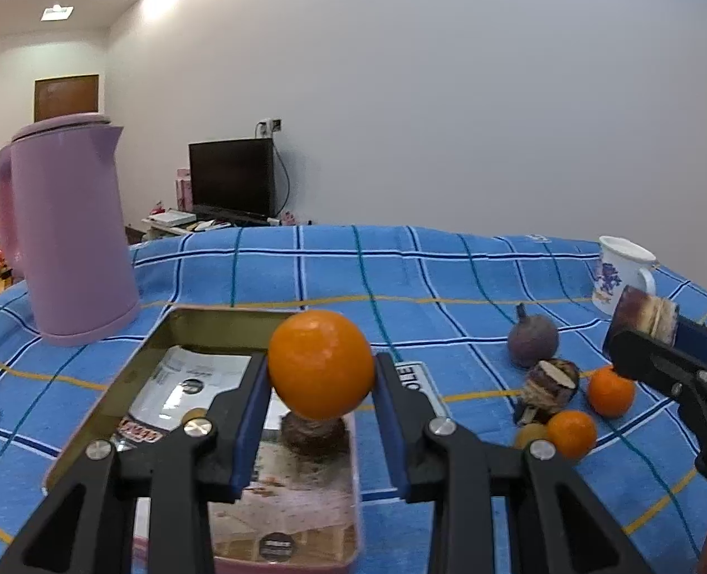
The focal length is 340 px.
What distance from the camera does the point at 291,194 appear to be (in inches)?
72.49

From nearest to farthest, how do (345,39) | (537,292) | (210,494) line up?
(210,494) < (537,292) < (345,39)

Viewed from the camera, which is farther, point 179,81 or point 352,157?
point 179,81

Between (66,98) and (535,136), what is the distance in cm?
457.5

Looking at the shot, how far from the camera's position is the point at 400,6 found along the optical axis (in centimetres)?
117.1

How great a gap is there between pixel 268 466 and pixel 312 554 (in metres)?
0.065

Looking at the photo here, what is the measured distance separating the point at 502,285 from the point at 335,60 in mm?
1531

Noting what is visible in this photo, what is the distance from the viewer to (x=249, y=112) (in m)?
1.804

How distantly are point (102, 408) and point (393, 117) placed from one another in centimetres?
154.7

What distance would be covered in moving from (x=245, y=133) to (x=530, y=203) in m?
1.640

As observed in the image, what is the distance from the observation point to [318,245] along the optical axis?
435 millimetres

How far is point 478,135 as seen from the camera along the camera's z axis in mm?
1248

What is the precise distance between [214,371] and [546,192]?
1362 mm

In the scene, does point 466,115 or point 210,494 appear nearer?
point 210,494

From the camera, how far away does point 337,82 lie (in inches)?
57.98

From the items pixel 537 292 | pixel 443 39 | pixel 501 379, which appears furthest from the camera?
pixel 443 39

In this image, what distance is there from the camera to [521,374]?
27.5cm

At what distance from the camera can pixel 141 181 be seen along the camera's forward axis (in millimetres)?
2735

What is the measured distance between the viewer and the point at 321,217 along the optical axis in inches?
70.39

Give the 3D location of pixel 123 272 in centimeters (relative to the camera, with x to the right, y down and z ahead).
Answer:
(-24.8, -1.4, 30.9)

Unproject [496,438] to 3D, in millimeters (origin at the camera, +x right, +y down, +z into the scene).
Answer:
(103, 106, 209)

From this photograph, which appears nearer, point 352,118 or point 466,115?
point 466,115

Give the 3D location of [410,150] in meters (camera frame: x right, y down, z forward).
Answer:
(0.263, -0.608, 1.424)
